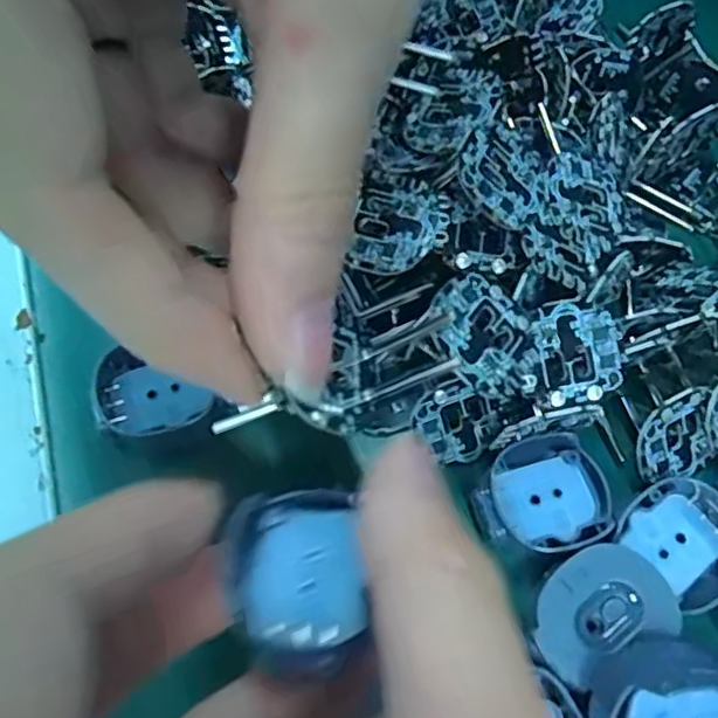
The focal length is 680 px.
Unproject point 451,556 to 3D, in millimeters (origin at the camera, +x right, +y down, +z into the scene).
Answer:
(11, 24, 84)

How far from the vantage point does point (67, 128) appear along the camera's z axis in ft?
0.266

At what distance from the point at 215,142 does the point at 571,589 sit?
110mm

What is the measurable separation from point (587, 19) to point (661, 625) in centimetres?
16.0

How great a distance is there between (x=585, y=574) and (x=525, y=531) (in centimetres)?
1.5

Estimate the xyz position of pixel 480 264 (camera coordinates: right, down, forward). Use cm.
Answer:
(2.7, -2.1, 15.1)

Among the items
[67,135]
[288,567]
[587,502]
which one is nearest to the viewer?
[67,135]

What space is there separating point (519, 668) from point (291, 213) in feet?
0.206

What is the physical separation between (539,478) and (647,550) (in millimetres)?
27

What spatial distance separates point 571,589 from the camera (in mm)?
134

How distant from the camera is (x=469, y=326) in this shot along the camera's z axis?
0.128 m

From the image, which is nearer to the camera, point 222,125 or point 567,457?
point 222,125

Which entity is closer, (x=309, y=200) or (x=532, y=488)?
(x=309, y=200)

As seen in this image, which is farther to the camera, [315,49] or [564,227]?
[564,227]

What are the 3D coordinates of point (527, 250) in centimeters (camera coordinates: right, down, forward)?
(3.6, -2.3, 14.5)

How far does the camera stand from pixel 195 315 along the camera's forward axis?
9.5 cm

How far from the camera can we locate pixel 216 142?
0.123 m

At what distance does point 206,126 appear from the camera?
0.123 meters

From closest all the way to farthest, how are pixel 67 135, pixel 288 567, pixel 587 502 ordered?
pixel 67 135, pixel 288 567, pixel 587 502

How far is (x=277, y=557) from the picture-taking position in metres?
0.109

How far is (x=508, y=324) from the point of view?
0.436ft

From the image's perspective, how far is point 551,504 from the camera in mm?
148

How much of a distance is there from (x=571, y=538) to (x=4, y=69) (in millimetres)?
131
